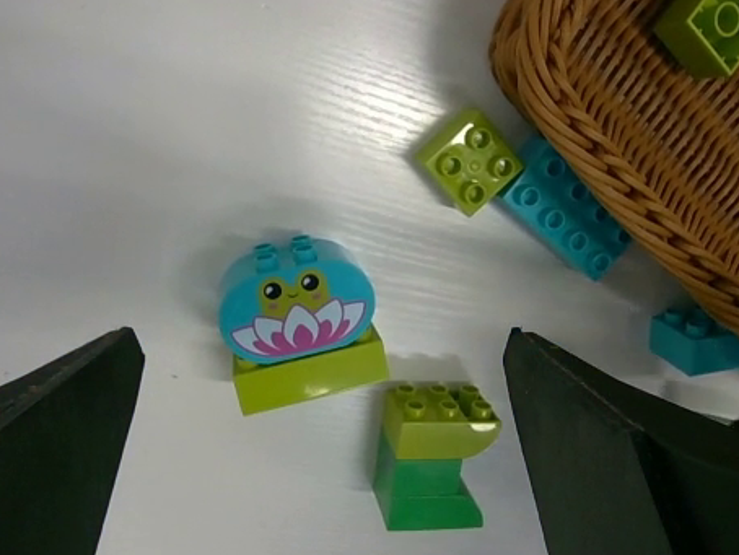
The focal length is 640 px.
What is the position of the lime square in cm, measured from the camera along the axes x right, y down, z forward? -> (5.1, -4.3, 26.5)
